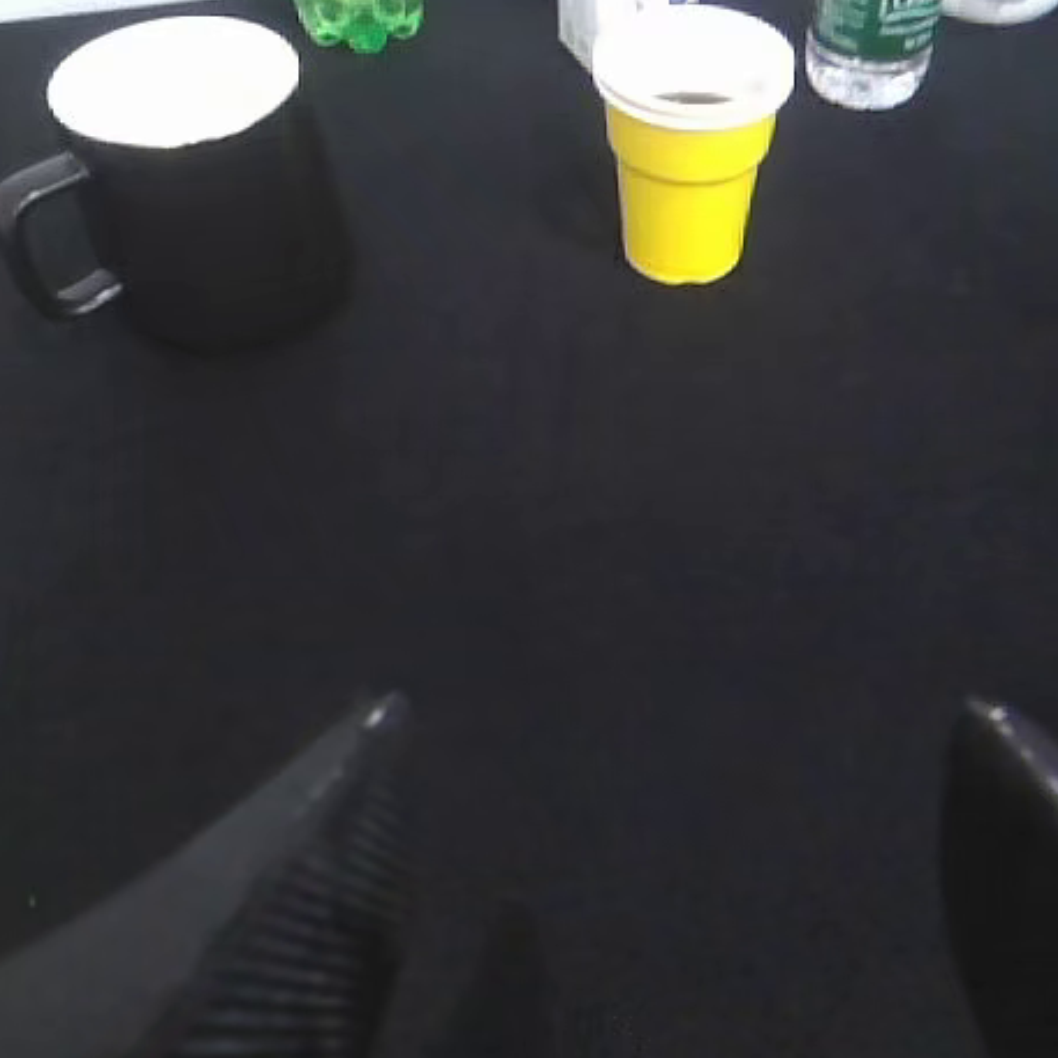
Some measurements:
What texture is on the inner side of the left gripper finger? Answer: It has a row of parallel ridges.
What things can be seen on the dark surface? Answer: A black mug, a yellow cup, a green bottle base, a clear bottle with a green label, and partly visible white objects
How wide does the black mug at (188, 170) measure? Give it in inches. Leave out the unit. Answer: 4.1
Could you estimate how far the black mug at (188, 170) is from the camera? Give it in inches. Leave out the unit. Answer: 14.4
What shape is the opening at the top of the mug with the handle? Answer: Round
